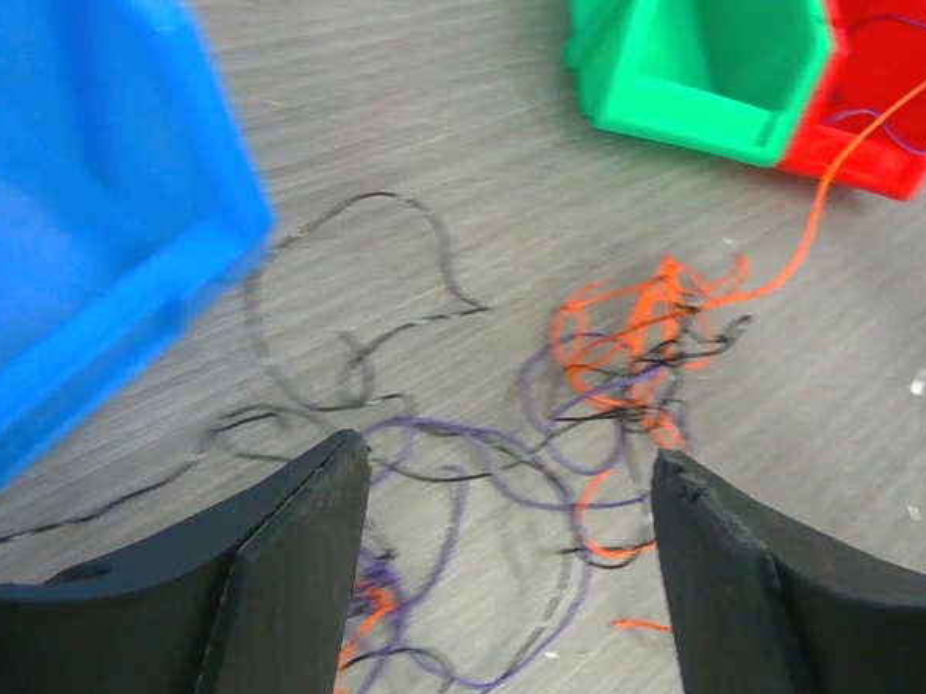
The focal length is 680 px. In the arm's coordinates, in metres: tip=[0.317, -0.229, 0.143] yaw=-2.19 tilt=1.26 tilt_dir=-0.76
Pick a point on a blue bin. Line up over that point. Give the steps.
Blue bin: pixel (64, 211)
Spot straight below the gripper: (375, 531)
Gap right in the image ≈ -0.125 m
Gap up in the image ≈ 0.108 m
Image right, in the arm's axes = (cos(yaw), sin(yaw)) = (cos(-2.19), sin(-2.19)) = (-0.580, -0.814)
Image up, in the arm's axes = (-sin(yaw), cos(yaw)) = (0.814, -0.580)
Move = gap right × image right + gap up × image up = -0.125 × (-0.580, -0.814) + 0.108 × (0.814, -0.580) = (0.160, 0.039) m
Goal = tip + move = (0.317, -0.229) + (0.160, 0.039) = (0.477, -0.190) m
Distance to move = √(0.160² + 0.039²) = 0.165 m
Lined up before moving (within 0.02 m)? 0.165 ≥ 0.02, so no
